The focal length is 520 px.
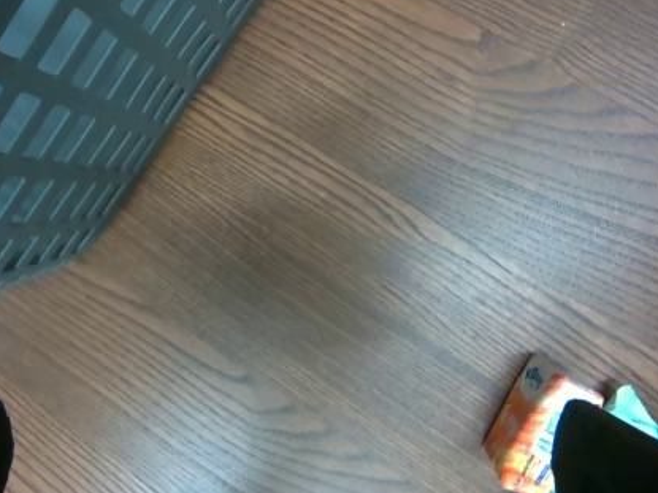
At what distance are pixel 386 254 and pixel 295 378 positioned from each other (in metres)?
0.109

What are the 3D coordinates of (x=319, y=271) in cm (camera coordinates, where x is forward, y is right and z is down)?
(36.4, -0.8, 1.8)

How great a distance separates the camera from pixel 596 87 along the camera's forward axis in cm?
34.8

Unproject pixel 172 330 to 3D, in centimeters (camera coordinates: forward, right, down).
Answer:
(37.3, -11.7, 6.2)

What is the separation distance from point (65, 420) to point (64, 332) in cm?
7.0

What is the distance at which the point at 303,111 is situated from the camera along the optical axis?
0.361 m

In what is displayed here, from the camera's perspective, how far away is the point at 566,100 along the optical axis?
34.9cm

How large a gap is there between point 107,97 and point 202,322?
0.607 ft

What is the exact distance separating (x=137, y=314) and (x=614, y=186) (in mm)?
339

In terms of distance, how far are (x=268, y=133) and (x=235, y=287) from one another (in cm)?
11.2

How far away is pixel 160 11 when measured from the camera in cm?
23.9

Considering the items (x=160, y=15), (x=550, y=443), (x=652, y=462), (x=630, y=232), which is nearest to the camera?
(x=652, y=462)

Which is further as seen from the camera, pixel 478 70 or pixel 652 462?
pixel 478 70

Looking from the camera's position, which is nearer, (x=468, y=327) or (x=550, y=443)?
(x=550, y=443)

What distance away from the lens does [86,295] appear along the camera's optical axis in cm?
37.6

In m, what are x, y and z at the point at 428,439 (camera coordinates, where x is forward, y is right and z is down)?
(0.364, 0.068, 0.134)

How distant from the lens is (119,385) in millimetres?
378

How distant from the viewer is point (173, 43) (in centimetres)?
27.0

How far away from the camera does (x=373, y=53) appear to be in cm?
35.6

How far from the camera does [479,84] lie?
35.2cm

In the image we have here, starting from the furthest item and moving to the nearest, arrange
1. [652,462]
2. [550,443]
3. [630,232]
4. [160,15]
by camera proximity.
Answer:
1. [630,232]
2. [550,443]
3. [160,15]
4. [652,462]

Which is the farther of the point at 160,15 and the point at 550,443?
the point at 550,443

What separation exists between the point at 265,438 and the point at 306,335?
0.271 ft
